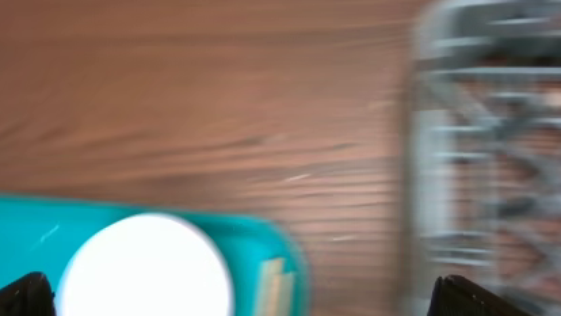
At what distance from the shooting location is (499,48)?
0.291 meters

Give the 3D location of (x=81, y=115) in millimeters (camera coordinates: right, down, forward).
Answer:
(-179, -38, 382)

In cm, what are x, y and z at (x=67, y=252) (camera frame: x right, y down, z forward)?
(-17.7, 7.9, 35.4)

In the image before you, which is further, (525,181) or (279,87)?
(279,87)

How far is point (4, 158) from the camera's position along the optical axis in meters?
0.386

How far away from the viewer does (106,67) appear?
38.8 centimetres

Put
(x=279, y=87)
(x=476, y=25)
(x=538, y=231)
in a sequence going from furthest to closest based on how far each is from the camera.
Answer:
(x=279, y=87) → (x=538, y=231) → (x=476, y=25)

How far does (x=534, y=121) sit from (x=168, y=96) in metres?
0.275

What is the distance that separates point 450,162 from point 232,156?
16.2cm

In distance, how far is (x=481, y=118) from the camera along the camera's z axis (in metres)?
0.315

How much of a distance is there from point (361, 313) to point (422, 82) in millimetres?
165

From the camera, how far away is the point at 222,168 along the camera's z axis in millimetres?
353

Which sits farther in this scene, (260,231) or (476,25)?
(260,231)

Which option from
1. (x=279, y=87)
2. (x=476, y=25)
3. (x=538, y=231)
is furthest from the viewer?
(x=279, y=87)

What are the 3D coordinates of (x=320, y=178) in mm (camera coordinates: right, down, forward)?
(30, 15, 340)

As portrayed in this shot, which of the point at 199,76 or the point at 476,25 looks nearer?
the point at 476,25

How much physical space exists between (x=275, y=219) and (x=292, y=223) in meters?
0.013

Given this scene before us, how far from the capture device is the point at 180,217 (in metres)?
0.346

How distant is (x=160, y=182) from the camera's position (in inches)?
14.09

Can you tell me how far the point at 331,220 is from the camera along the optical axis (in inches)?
13.07

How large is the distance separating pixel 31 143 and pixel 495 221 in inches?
15.09

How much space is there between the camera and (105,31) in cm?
39.7

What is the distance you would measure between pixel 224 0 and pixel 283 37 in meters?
0.068
